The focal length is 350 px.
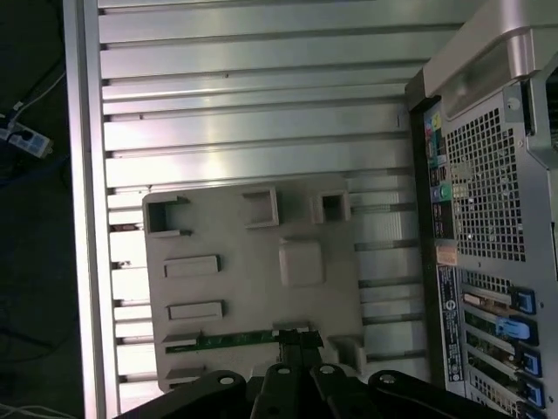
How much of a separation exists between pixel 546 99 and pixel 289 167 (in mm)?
223

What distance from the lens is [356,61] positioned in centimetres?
37.8

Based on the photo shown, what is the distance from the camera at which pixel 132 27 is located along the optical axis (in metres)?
0.374

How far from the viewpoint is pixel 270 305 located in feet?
1.177

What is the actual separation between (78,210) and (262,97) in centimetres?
23.2

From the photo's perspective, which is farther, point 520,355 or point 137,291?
point 137,291

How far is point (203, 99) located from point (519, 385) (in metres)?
0.375

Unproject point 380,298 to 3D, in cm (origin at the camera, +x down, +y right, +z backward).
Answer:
(9.1, 10.9, -37.0)

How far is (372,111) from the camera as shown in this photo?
377mm

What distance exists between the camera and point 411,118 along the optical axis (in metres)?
0.360

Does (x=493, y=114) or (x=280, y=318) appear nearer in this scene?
(x=493, y=114)

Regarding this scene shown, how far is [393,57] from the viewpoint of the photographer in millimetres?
379

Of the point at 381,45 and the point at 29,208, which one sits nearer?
the point at 381,45

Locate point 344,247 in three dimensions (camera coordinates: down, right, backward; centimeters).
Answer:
(3.6, 7.0, -36.5)

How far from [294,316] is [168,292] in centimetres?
13.2

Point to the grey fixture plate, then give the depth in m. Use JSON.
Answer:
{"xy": [254, 289], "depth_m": 0.359}

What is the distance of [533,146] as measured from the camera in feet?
0.727

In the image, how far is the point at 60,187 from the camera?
1174 mm
